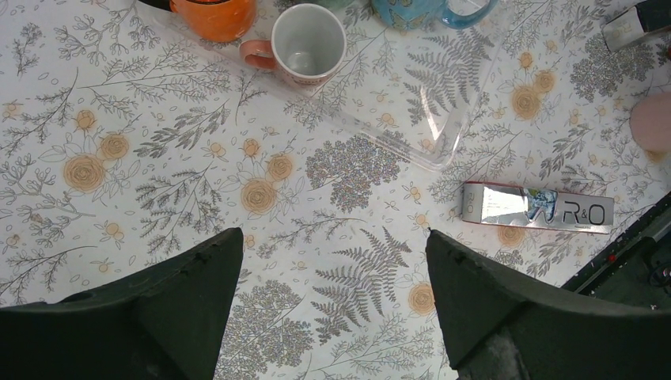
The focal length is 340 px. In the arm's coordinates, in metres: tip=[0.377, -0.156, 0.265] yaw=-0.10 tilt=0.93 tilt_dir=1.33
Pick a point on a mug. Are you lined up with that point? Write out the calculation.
Mug: at (220, 19)
Spot straight below the gripper: (296, 218)
Offset right in the picture ≈ -0.078 m
Offset up in the picture ≈ 0.193 m
Picture right, in the arm's axes = (cos(yaw), sin(yaw)) = (cos(-0.10), sin(-0.10)) = (0.995, -0.100)
Picture up, in the arm's axes = (-sin(yaw), cos(yaw)) = (0.100, 0.995)
Move = offset right · picture right + offset up · picture up = -0.078 · (0.995, -0.100) + 0.193 · (0.100, 0.995) = (-0.058, 0.200) m
Target = tip + move = (0.377, -0.156) + (-0.058, 0.200) = (0.319, 0.044) m
Length of the move = √((-0.058)² + 0.200²) = 0.208 m
Lined up (within 0.02 m)? 0.208 ≥ 0.02, so no
